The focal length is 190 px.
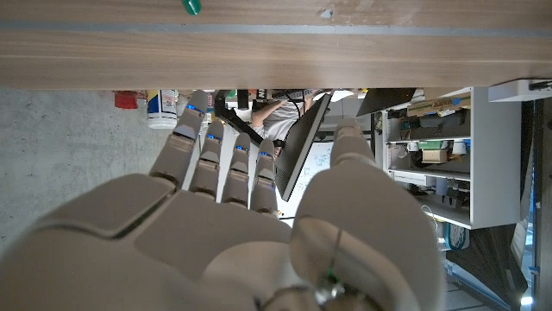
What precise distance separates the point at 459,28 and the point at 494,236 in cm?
235.3

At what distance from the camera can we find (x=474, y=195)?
143.5cm

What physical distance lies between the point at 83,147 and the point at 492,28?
1034 millimetres

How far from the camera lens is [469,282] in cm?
189.0

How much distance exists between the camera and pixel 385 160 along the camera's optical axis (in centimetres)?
217.6

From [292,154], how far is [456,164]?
5.921 feet

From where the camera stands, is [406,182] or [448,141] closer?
[448,141]

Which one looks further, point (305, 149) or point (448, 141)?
point (448, 141)

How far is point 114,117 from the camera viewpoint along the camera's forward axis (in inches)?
30.93

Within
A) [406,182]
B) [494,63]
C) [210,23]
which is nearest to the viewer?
[210,23]

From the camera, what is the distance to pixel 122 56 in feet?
1.07

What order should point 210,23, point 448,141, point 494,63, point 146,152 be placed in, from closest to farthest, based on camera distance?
1. point 210,23
2. point 494,63
3. point 146,152
4. point 448,141

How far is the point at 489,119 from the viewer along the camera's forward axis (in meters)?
1.40

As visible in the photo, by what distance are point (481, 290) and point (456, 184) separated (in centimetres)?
99.9

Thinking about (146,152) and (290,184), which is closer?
(290,184)

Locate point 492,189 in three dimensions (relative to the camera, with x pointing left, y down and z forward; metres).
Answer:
(-1.673, 0.207, 1.449)

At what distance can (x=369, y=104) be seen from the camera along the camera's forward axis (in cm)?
85.0

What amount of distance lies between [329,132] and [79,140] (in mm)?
1980

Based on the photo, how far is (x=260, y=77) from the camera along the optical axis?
0.44m

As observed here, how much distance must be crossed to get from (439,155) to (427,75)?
5.377 feet

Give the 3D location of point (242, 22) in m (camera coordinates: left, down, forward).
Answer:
(0.040, -0.170, 0.256)

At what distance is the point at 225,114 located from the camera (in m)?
0.76

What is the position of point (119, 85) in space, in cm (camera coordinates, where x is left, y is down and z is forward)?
(36.0, -16.3, 45.1)
